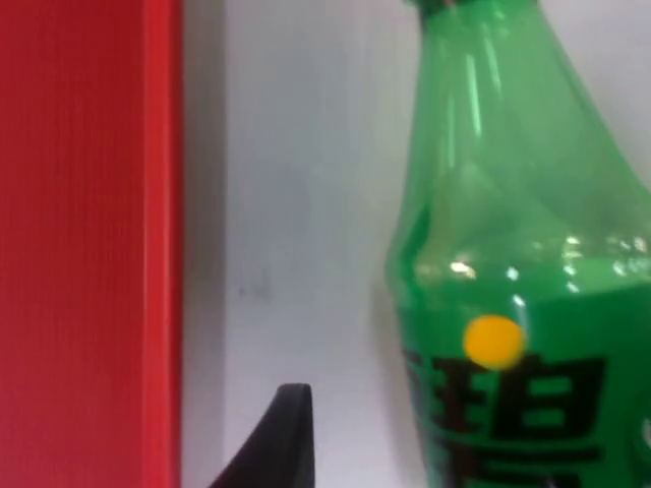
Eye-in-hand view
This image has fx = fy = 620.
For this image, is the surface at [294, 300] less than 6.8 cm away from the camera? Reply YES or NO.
NO.

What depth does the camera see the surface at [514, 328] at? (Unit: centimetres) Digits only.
11.9

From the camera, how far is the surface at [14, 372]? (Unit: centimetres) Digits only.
15.4

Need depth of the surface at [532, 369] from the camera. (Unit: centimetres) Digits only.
11.8

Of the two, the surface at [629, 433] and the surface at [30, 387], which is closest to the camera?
surface at [629, 433]

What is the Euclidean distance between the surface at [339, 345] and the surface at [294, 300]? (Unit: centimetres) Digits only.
1.7

